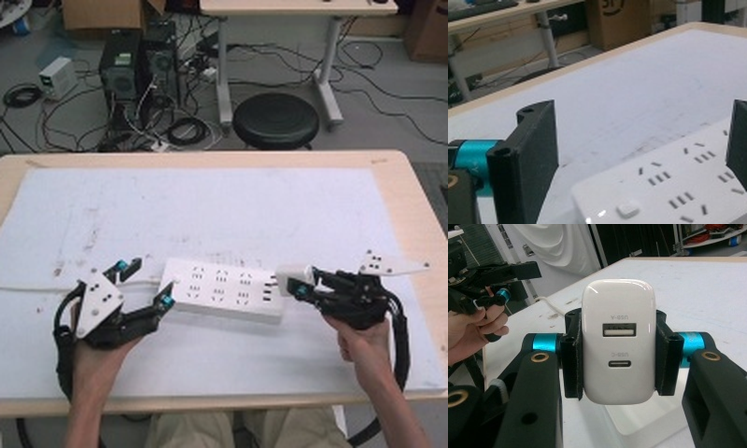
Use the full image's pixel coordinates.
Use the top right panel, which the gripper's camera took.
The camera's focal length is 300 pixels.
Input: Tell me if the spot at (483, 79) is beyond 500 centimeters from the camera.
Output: No
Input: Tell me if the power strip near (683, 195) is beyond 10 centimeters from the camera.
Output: Yes
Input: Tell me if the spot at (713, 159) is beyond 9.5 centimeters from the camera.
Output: Yes
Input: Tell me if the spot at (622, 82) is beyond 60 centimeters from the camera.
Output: No
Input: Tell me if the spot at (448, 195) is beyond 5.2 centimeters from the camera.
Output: Yes
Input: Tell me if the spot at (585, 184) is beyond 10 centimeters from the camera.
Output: Yes
